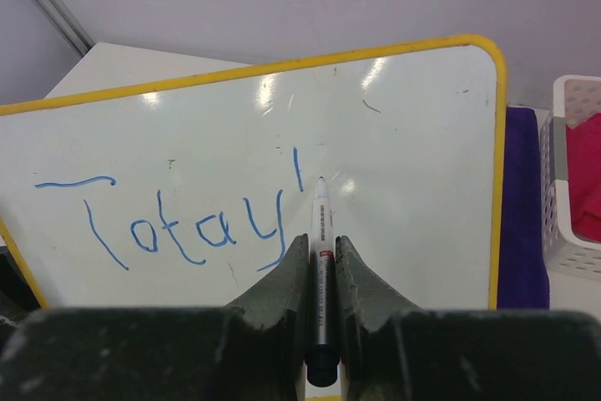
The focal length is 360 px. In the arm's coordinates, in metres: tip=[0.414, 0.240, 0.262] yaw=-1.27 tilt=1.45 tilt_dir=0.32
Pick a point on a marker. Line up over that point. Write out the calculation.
Marker: pixel (322, 336)
Going straight down, the gripper lands at: (323, 242)
Error right in the picture ≈ 0.005 m
Error up in the picture ≈ -0.045 m
Picture right, in the arm's axes = (cos(yaw), sin(yaw)) = (cos(-1.27), sin(-1.27)) = (0.296, -0.955)
Picture up, in the arm's axes = (-sin(yaw), cos(yaw)) = (0.955, 0.296)
Move = error right × picture right + error up × picture up = 0.005 × (0.296, -0.955) + (-0.045) × (0.955, 0.296) = (-0.041, -0.018) m
Target = tip + move = (0.414, 0.240) + (-0.041, -0.018) = (0.373, 0.222) m
Length of the move = √((-0.041)² + (-0.018)²) = 0.045 m
Lined up to begin with (within 0.02 m)? 0.045 ≥ 0.02, so no
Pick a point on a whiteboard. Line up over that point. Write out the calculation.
Whiteboard: pixel (148, 181)
Going straight down, the gripper lands at: (323, 242)
Error right in the picture ≈ -0.125 m
Error up in the picture ≈ 0.073 m
Picture right, in the arm's axes = (cos(yaw), sin(yaw)) = (cos(-1.27), sin(-1.27)) = (0.296, -0.955)
Picture up, in the arm's axes = (-sin(yaw), cos(yaw)) = (0.955, 0.296)
Move = error right × picture right + error up × picture up = -0.125 × (0.296, -0.955) + 0.073 × (0.955, 0.296) = (0.033, 0.141) m
Target = tip + move = (0.414, 0.240) + (0.033, 0.141) = (0.447, 0.381) m
Length of the move = √(0.033² + 0.141²) = 0.145 m
Lined up to begin with (within 0.02 m)? 0.145 ≥ 0.02, so no
